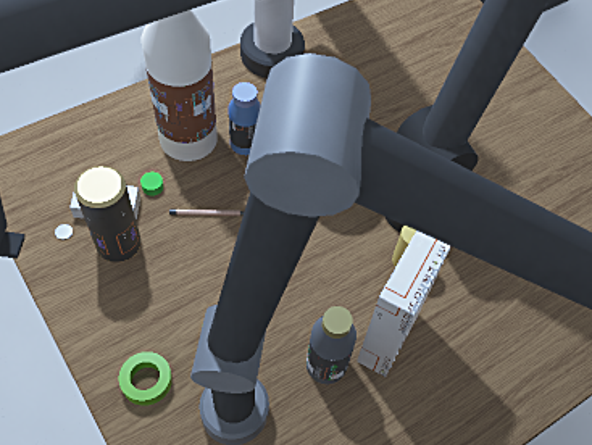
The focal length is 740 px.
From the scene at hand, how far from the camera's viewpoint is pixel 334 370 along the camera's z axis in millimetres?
804

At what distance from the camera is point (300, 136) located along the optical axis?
34.0cm

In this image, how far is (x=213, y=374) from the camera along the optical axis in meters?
0.626

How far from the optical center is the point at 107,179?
2.664ft

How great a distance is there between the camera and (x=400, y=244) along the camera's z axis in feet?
2.890

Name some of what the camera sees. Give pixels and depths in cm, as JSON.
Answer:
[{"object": "bottle", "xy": [181, 84], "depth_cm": 85.9}, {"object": "can", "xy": [108, 213], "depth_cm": 81.3}]

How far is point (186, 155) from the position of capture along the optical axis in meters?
0.980

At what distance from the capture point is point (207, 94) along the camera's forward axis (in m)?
0.900

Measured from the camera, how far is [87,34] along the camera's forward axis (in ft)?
1.558
